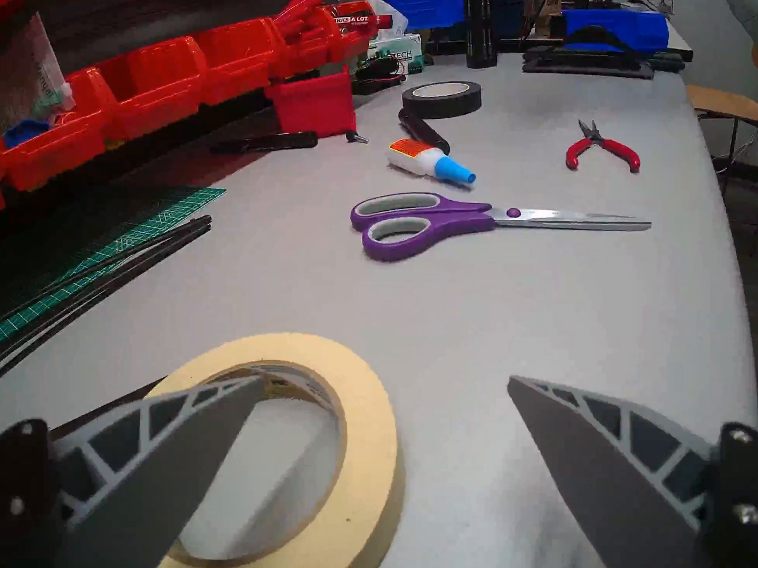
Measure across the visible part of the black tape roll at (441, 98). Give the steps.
Physical span ≈ 10.6 cm
Opposite edges: (403, 103), (481, 96)
Span in pixels = √((481 - 403)² + (103 - 96)²) = 78 px
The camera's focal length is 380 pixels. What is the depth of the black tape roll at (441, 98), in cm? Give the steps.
Depth = focal length × physical span / span in pixels = 380 × 10.6 / 78 = 51.6 cm
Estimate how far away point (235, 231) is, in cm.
31.8
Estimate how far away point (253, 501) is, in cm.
13.8
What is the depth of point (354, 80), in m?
0.714
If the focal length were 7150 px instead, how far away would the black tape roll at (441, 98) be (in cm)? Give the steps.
Depth = focal length × physical span / span in pixels = 7150 × 10.6 / 78 = 971.7 cm
